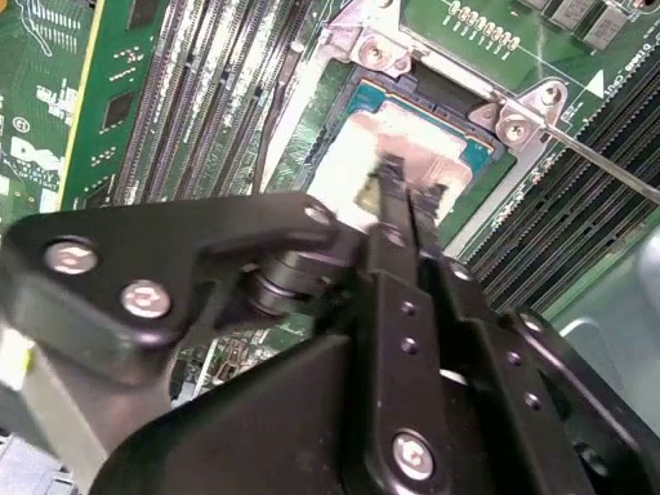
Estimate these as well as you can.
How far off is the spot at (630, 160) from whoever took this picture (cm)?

15.3 centimeters

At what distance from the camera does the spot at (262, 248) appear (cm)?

9.8 centimeters

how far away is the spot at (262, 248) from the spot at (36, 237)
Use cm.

3.8 centimeters

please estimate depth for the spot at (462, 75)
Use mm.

138 millimeters

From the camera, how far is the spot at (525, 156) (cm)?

15.5 centimeters

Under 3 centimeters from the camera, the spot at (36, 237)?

no

